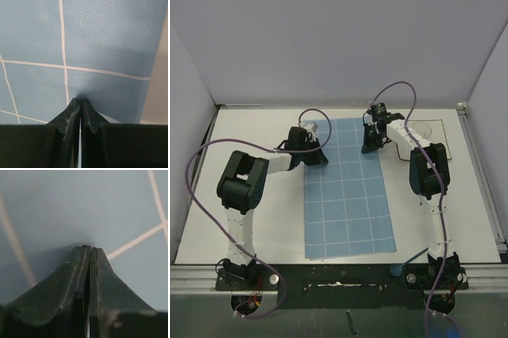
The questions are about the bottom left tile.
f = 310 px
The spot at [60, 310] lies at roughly 74 millimetres from the camera.
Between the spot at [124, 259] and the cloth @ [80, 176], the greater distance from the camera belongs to the spot at [124, 259].
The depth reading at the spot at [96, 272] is 107 millimetres.
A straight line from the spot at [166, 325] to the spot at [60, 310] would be 44 millimetres long.
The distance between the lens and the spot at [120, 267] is 170 millimetres.
